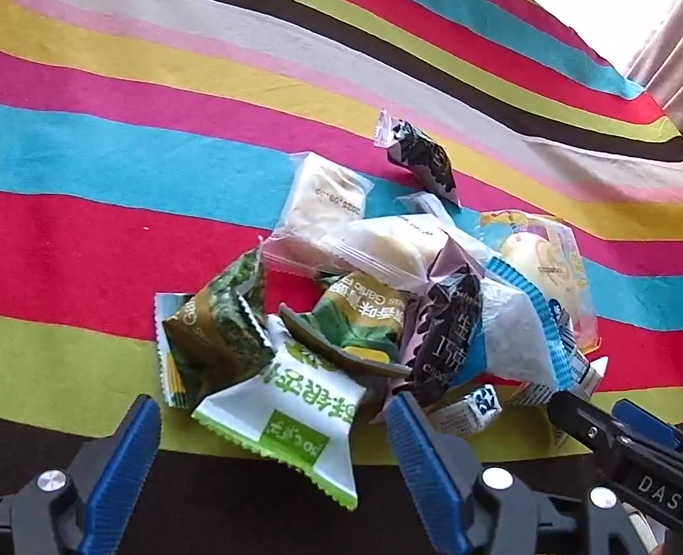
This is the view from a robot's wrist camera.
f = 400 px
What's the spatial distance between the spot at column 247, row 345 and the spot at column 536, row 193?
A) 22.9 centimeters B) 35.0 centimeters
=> B
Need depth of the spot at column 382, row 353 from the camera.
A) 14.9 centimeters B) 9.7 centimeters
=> A
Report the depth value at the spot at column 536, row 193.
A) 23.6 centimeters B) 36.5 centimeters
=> B
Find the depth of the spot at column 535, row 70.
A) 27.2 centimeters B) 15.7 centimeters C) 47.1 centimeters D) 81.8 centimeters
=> C
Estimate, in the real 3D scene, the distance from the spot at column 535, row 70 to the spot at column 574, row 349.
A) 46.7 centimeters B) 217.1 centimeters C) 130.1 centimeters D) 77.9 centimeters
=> A
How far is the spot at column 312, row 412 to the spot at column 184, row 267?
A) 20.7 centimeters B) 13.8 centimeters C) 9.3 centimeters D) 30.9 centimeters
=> C
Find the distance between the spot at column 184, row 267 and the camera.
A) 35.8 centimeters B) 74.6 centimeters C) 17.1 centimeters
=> C
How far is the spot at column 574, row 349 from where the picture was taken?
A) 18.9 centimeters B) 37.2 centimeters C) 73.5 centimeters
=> A
